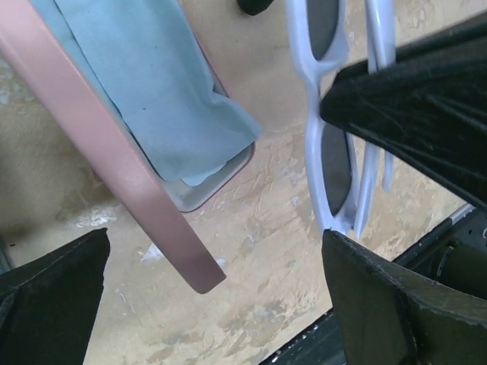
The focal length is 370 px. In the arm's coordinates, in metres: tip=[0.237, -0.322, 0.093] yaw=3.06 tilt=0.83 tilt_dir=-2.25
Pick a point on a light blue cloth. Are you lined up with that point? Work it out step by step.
Light blue cloth: at (113, 14)
Spot straight below the gripper: (147, 196)
Error right in the image: about -0.017 m
Error up in the image: about 0.098 m
Image right, in the arm's axes = (cos(yaw), sin(yaw)) = (cos(3.06), sin(3.06)) = (-0.997, 0.082)
Image up, in the arm's axes = (-sin(yaw), cos(yaw)) = (-0.082, -0.997)
Move = error right * image right + error up * image up = -0.017 * (-0.997, 0.082) + 0.098 * (-0.082, -0.997) = (0.009, -0.099) m
Target = tip + move = (0.237, -0.322) + (0.009, -0.099) = (0.246, -0.421) m
Length of the move = sqrt(0.009^2 + (-0.099)^2) = 0.099 m
Lined up (within 0.02 m)? 0.099 >= 0.02, so no
